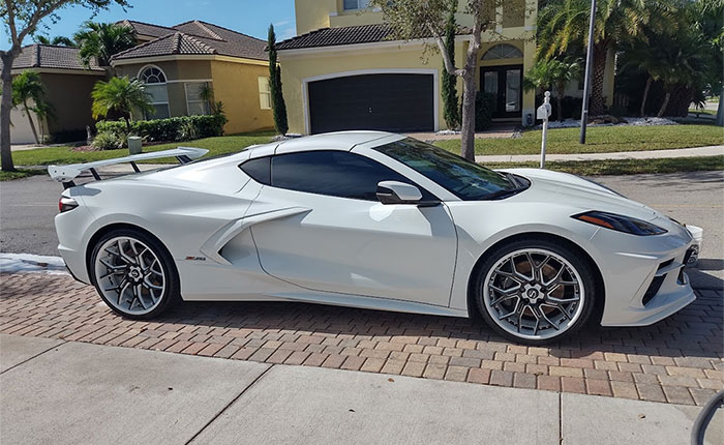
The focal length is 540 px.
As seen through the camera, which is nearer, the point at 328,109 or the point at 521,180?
the point at 521,180

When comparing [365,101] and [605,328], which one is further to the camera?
[365,101]

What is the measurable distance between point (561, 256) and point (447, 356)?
101 centimetres

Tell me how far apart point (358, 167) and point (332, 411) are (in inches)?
73.4

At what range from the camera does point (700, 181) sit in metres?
10.1

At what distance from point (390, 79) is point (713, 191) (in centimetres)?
1523

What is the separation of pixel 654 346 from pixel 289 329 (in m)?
2.64

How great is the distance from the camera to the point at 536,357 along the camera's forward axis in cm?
361

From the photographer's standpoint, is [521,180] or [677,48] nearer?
[521,180]

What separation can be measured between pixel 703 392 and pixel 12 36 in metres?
20.5

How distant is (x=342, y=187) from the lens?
13.6ft

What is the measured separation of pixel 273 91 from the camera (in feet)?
74.9

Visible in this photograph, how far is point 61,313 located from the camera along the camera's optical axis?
493 centimetres

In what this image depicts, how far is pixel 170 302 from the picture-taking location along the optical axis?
14.8 feet

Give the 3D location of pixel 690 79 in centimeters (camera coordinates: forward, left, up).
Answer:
(2139, -1297, 566)

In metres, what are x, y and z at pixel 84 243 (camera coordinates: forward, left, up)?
(4.64, 2.38, -0.18)

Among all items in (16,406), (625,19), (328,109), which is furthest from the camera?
(328,109)

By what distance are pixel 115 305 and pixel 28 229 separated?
5.32 m

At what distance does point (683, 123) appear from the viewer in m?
21.8

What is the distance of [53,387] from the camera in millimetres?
3553

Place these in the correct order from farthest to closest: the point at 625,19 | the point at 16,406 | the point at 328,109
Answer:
the point at 328,109
the point at 625,19
the point at 16,406

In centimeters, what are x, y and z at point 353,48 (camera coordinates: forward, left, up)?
(2191, 36, 705)

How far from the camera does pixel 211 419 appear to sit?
308 centimetres
